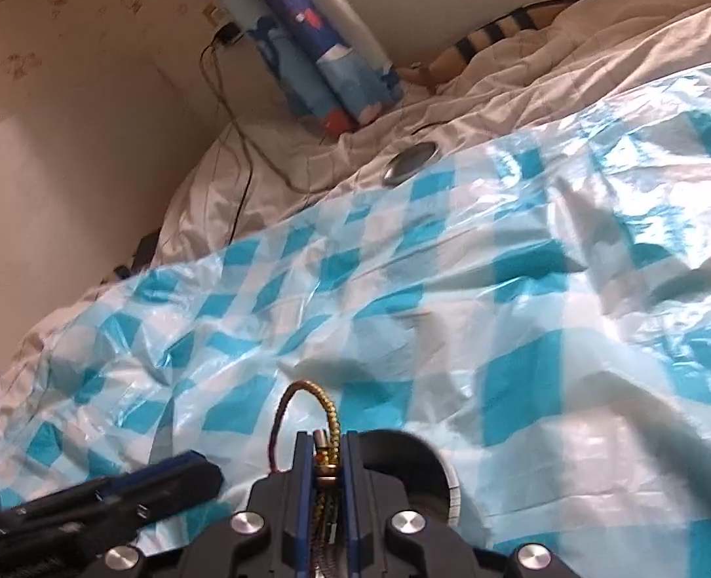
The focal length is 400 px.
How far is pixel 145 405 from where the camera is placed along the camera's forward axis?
1.415 ft

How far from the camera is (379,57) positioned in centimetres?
74.9

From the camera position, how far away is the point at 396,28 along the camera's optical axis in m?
0.78

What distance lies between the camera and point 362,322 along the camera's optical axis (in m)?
0.32

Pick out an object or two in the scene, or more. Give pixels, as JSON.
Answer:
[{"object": "gold cord bracelet", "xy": [334, 422]}]

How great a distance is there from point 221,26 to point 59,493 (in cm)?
113.8

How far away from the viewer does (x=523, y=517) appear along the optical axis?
14.2cm

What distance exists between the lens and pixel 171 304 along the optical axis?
56.5 centimetres

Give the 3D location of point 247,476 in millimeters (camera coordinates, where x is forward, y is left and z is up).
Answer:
(247, 74, -127)

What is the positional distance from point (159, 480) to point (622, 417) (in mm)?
198

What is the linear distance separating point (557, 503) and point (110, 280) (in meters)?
0.91

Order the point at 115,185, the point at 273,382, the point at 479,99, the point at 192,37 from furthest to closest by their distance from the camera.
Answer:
the point at 192,37 > the point at 115,185 > the point at 479,99 > the point at 273,382

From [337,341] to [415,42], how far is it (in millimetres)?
787

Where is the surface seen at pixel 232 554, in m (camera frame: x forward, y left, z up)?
(0.061, 0.023, -0.049)

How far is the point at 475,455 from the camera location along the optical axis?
0.642 feet

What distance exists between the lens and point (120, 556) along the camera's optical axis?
2.18 inches

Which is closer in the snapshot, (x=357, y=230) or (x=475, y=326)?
(x=475, y=326)

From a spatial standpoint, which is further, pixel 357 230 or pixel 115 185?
pixel 115 185
